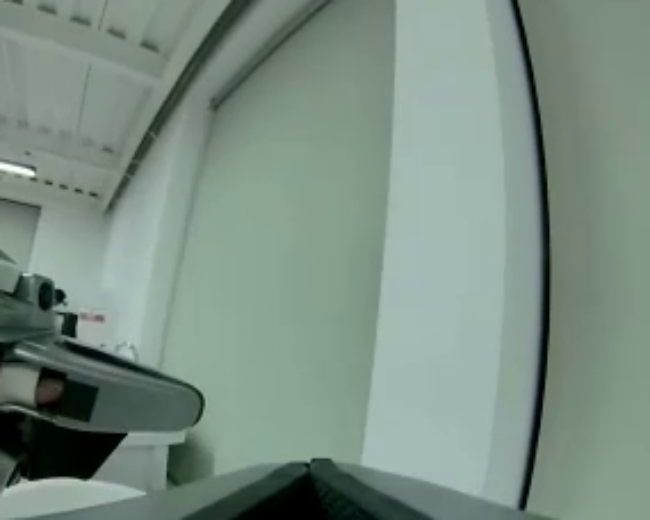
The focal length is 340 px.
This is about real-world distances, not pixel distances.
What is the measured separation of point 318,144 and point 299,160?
0.09 meters

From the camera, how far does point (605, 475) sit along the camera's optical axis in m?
0.35

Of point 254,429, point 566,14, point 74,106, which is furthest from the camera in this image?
point 74,106

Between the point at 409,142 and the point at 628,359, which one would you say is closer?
the point at 628,359

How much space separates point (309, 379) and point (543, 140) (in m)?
0.74

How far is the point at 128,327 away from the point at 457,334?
2019mm

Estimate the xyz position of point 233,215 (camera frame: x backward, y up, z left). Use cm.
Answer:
(-140.9, 18.9, 38.1)

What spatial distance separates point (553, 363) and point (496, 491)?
21.1 centimetres

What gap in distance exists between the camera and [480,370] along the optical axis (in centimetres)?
40.7

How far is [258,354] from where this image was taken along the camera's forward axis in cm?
104.5

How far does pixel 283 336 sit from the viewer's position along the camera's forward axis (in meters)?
0.97

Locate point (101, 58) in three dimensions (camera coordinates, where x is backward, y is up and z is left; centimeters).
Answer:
(-183.3, 134.2, 142.5)

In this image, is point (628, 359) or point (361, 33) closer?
point (628, 359)

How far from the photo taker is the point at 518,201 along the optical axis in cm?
46.6

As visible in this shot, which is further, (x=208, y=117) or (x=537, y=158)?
(x=208, y=117)

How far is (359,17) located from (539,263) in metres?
1.01

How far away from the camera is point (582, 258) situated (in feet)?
1.52

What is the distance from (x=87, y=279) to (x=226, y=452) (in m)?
4.81

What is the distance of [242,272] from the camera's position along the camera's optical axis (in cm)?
123.7

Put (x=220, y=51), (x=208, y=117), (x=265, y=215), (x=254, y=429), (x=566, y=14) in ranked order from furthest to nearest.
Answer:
1. (x=208, y=117)
2. (x=220, y=51)
3. (x=265, y=215)
4. (x=254, y=429)
5. (x=566, y=14)

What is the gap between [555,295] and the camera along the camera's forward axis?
1.597 feet

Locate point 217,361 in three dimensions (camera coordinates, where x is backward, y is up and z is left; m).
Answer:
(-1.241, -0.387, 0.411)

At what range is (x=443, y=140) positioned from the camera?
20.85 inches
